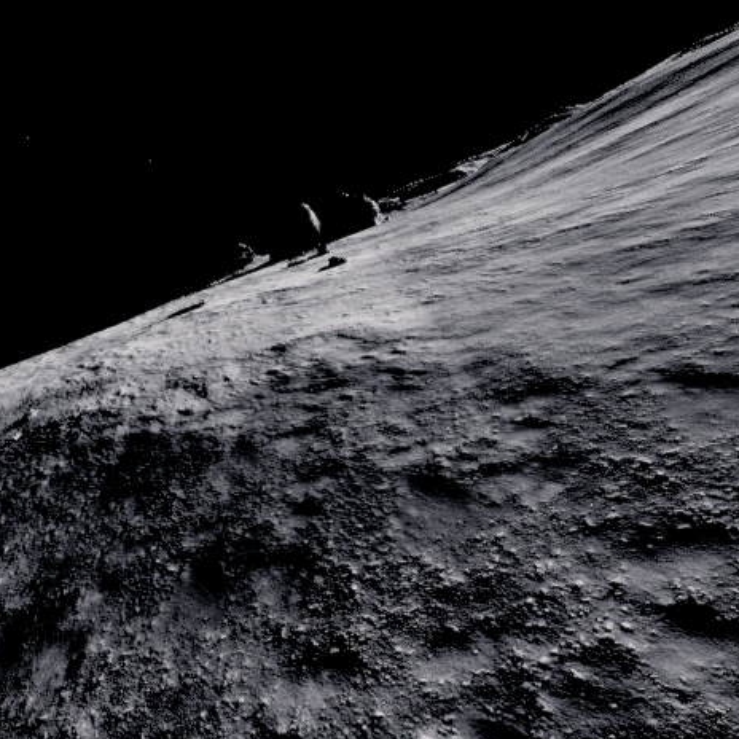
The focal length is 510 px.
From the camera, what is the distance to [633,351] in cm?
939

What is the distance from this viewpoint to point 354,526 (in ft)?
26.4

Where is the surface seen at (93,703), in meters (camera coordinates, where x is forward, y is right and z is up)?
(6.81, -3.92, -4.72)

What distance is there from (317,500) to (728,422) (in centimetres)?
609

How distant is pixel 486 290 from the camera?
16.4 m

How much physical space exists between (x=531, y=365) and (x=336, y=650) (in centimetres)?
668

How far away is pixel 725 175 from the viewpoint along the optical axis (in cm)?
1737

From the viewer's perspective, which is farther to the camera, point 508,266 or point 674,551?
point 508,266

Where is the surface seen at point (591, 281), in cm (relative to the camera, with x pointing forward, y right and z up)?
(1345, 552, 222)

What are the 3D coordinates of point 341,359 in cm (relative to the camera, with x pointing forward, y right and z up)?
(1535, -90, 31)

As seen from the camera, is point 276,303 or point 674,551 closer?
point 674,551

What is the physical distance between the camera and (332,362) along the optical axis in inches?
605

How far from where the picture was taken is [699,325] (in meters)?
9.27

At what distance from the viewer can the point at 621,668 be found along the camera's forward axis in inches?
184

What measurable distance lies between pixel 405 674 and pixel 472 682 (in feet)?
2.41

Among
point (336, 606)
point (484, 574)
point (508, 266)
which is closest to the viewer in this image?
point (484, 574)

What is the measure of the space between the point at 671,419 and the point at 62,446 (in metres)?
17.2

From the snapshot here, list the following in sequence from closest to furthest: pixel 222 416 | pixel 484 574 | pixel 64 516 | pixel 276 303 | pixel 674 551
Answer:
pixel 674 551
pixel 484 574
pixel 64 516
pixel 222 416
pixel 276 303

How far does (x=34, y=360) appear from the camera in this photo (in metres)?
39.0

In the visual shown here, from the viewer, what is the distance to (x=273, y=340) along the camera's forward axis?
65.9 ft

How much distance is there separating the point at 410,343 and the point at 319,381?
9.13ft

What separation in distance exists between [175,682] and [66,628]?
3366mm
